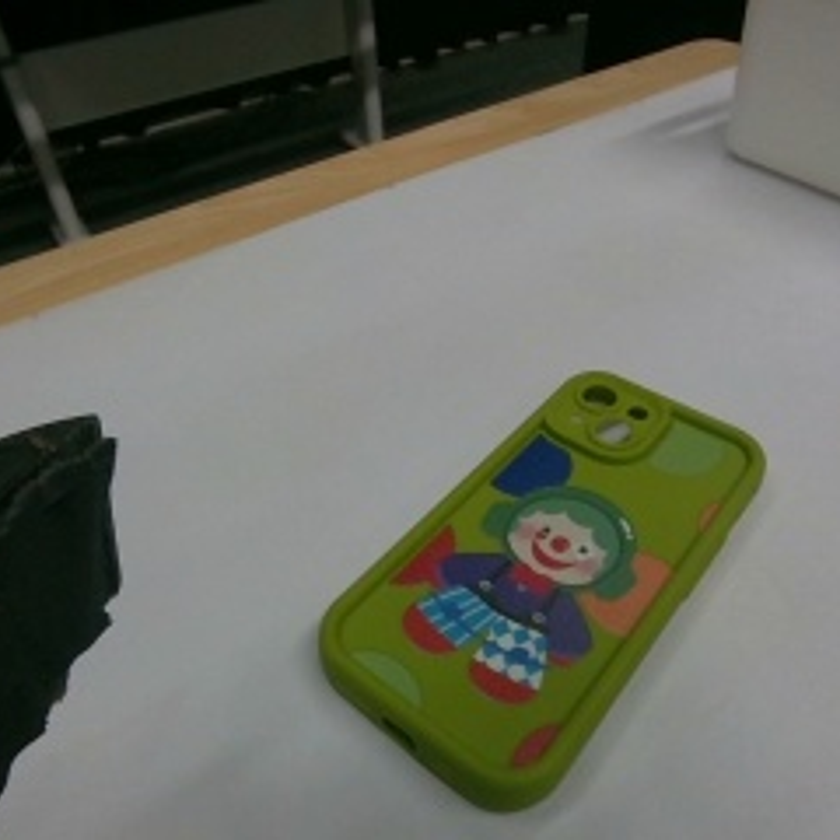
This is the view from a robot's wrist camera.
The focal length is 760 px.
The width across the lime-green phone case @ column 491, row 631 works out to 7.3 cm.
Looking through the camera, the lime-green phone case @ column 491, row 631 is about 20.8 cm away.
